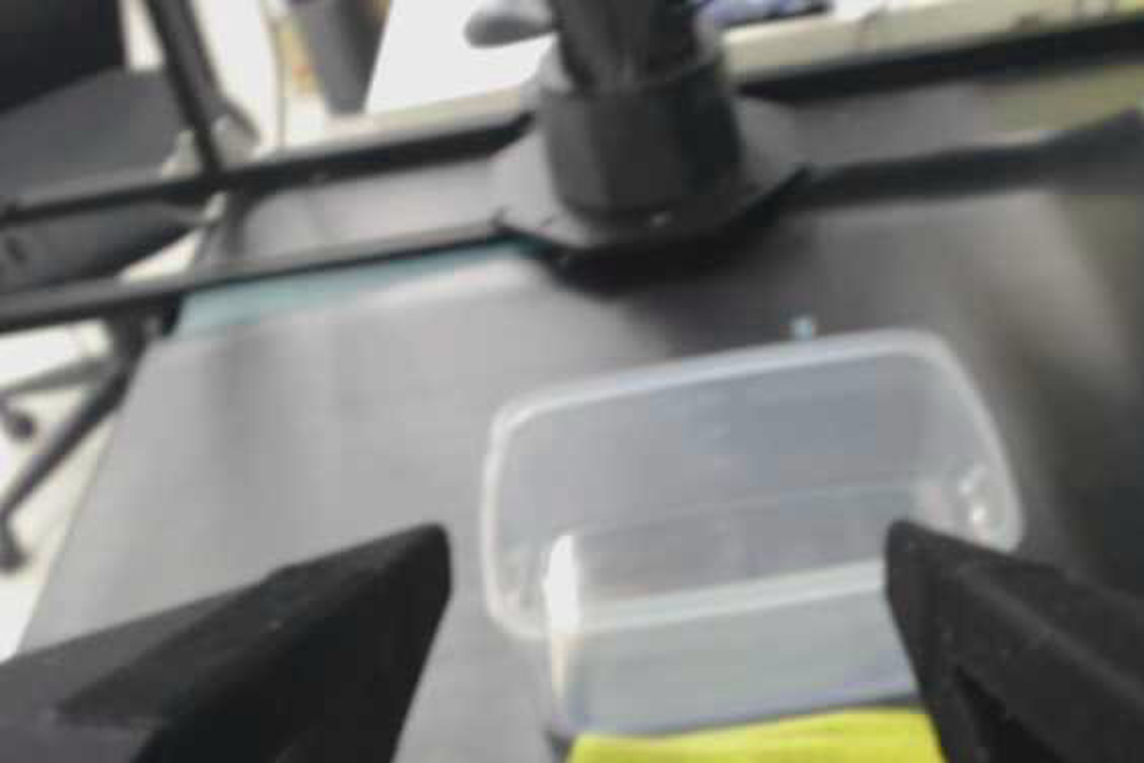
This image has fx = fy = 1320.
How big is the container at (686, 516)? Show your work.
Real span ≈ 17.6 cm
Edge pixels: (484, 577), (1015, 492)
Span in the image = √((1015 - 484)² + (577 - 492)²) = 538 px
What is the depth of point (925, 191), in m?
0.673
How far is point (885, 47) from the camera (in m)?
0.776
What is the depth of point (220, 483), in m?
0.564
